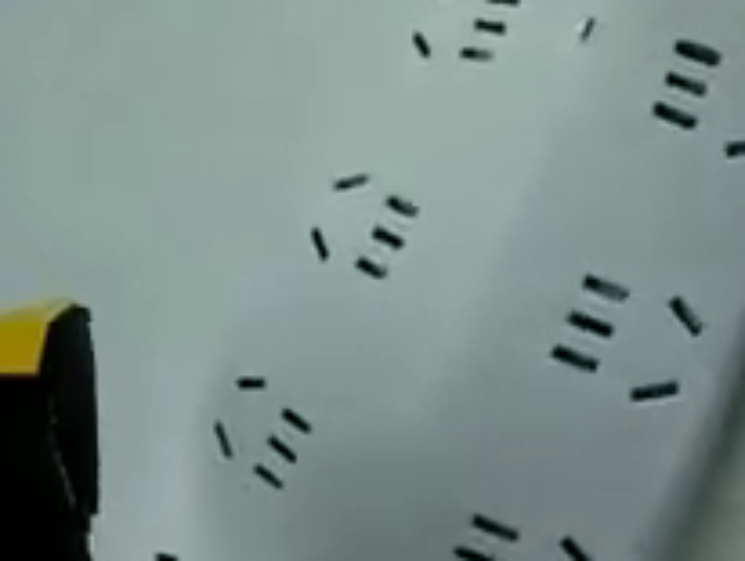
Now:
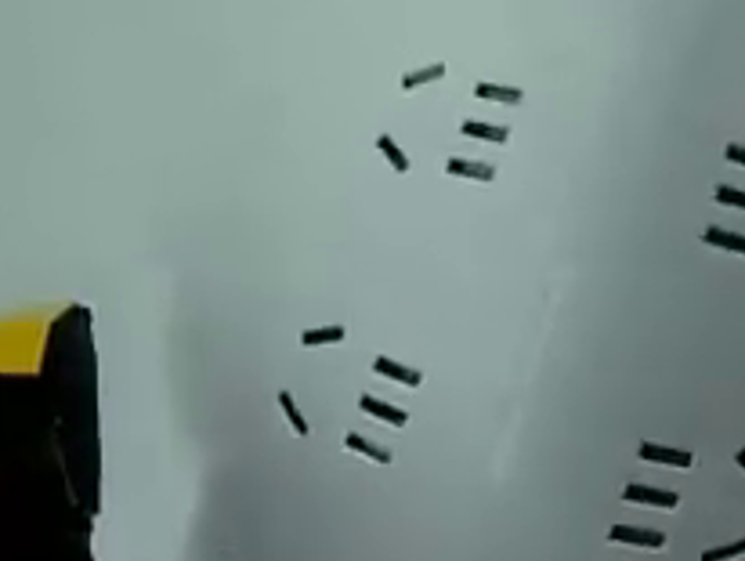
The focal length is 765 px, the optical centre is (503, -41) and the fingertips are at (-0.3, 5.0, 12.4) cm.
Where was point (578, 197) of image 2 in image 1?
[447, 307]
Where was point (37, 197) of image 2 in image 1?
[71, 236]
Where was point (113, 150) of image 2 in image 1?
[133, 205]
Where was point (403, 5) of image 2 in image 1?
[347, 118]
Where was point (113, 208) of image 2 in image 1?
[126, 248]
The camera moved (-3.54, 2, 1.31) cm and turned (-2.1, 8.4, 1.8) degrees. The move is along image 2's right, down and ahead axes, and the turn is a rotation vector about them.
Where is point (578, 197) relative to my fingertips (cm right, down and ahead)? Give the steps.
In image 1: (447, 307)
Lens distortion: significant, but it mostly cancels in the depth
Without the rotation = (447, 307) rotated by (2.1, -8.4, -1.8) degrees = (345, 284)
Shift in x = 345 - 578 = -233 px
Pixels from centre = 345 - 503 = -158 px
Depth = (focal length · move right - pixels from centre · move ahead) / shift = (765 · (-3.54) - (-158) · 1.31) / (-233) = (-2708.1 - (-206.98)) / (-233) = -2501.12 / (-233) = 10.7 cm
Right of the camera ≈ 1.1 cm
Down from the camera ≈ 3.5 cm
Offset = (right, down, depth) - fingertips = (1.1, 3.5, 10.7) - (-0.3, 5.0, 12.4) = (1.4, -1.5, -1.7) cm
Between the fingers? maybe
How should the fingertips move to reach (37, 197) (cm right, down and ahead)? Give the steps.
In image 1: (71, 236)
Lens distortion: too large to triangulate
Depth ≈ 14.8 cm
Right of the camera ≈ -10.8 cm
Down from the camera ≈ 5.5 cm
Offset = (right, down, depth) - fingertips = (-10.8, 5.5, 14.8) - (-0.3, 5.0, 12.4) = (-10.5, 0.5, 2.4) cm
Between the fingers? no
